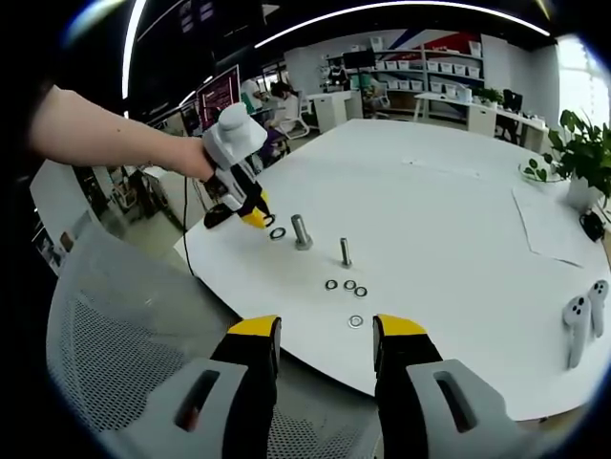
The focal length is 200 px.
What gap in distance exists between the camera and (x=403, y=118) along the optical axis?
3.87 metres

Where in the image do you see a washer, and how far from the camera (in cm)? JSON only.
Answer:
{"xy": [278, 232], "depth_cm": 42.4}

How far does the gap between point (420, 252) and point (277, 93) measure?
2683 mm

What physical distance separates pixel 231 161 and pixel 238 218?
28.7 cm

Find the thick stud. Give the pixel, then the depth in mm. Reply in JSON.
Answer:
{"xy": [302, 231], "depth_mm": 351}

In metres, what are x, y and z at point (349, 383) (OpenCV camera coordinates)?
(0.037, 0.185, 0.186)

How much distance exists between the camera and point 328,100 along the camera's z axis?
3123mm

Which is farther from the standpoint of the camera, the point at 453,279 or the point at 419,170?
the point at 419,170

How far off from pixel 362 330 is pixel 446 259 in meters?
0.18

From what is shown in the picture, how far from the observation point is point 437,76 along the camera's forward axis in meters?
3.23

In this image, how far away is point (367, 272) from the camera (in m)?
0.31

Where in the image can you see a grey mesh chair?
(115, 324)

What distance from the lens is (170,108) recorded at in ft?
11.70

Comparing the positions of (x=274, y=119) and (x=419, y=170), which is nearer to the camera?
(x=419, y=170)

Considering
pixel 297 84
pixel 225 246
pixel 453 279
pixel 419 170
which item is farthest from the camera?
pixel 297 84

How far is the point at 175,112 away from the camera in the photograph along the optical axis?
3.59 metres

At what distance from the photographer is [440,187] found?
17.14 inches

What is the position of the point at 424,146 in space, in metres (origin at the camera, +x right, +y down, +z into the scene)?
(0.396, -0.308, 0.641)

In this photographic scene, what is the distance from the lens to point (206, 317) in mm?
295

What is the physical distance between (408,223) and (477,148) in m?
0.62
